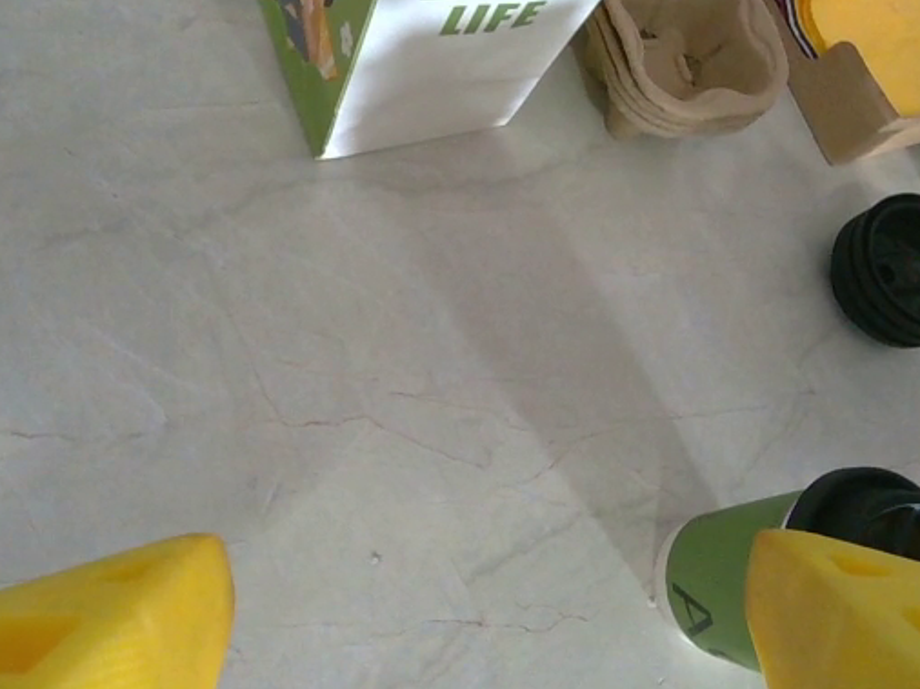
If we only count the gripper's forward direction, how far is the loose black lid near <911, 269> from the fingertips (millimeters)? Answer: 330
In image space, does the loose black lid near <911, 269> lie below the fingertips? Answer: no
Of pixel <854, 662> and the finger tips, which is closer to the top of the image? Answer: the finger tips
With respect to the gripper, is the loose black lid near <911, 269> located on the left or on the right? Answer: right
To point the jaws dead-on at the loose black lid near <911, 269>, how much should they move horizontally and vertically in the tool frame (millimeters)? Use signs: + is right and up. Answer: (263, -100)
